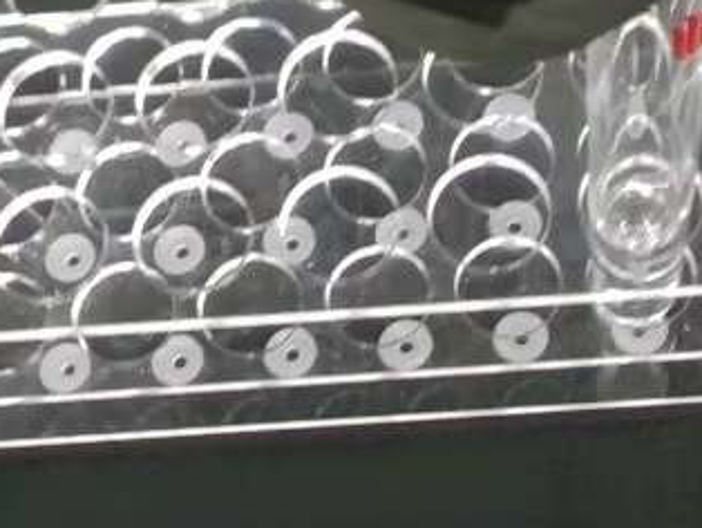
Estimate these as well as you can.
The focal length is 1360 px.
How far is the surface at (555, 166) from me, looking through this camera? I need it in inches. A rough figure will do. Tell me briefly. 11 inches, roughly.
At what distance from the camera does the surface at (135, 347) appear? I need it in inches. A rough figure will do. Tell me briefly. Its depth is about 11 inches.
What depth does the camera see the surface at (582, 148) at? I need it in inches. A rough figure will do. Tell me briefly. Close to 11 inches.
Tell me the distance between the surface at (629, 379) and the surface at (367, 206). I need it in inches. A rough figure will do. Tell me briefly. Just about 3 inches.
